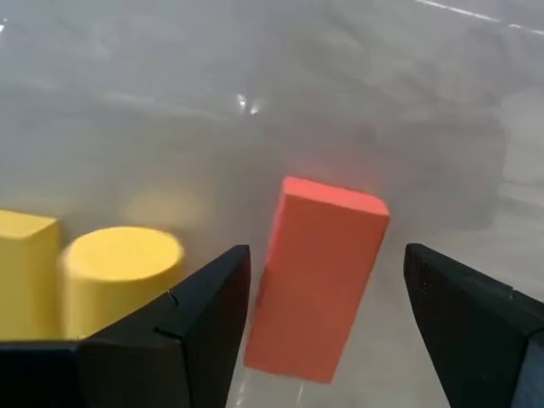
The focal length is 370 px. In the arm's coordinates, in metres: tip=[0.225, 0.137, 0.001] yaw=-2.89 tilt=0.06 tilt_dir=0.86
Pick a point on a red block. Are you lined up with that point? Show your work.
Red block: pixel (320, 282)
Going straight down, the gripper lands at: (336, 262)
Gap right in the image ≈ -0.005 m
Gap up in the image ≈ -0.003 m
Image right, in the arm's axes = (cos(yaw), sin(yaw)) = (cos(-2.89), sin(-2.89)) = (-0.969, -0.249)
Image up, in the arm's axes = (-sin(yaw), cos(yaw)) = (0.249, -0.969)
Move = gap right × image right + gap up × image up = -0.005 × (-0.969, -0.249) + (-0.003) × (0.249, -0.969) = (0.004, 0.004) m
Goal = tip + move = (0.225, 0.137) + (0.004, 0.004) = (0.229, 0.141) m
Distance to move = √(0.004² + 0.004²) = 0.006 m
Lined up (within 0.02 m)? 0.006 < 0.02, so yes
